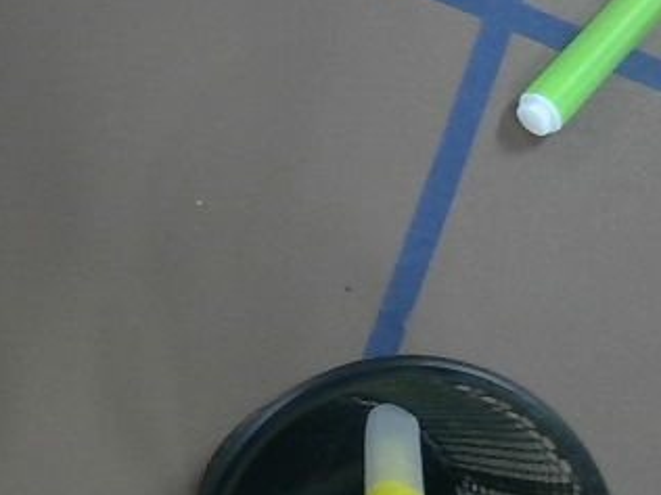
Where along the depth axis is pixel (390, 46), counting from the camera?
30.9 cm
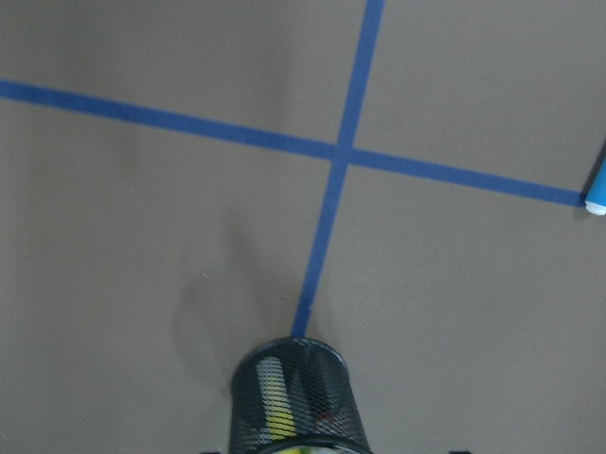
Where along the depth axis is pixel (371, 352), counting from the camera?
30.7 cm
